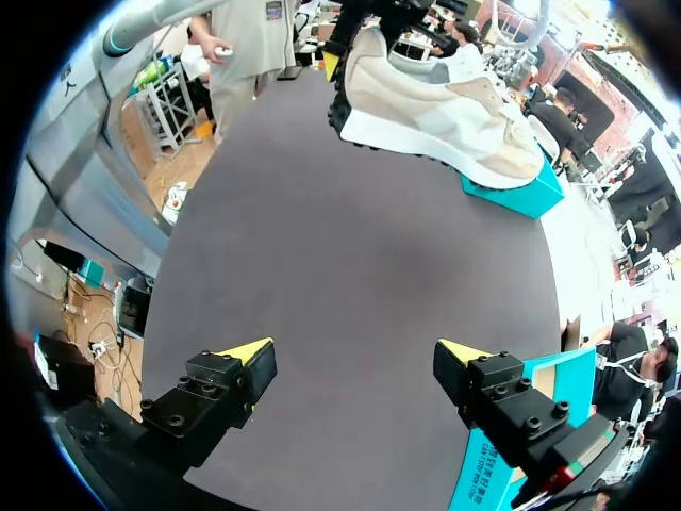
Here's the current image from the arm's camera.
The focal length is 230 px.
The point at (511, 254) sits 45.6 centimeters from the camera.
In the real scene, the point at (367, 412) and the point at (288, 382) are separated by 13.3 centimeters, point to point.
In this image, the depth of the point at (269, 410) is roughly 27.6 centimeters.
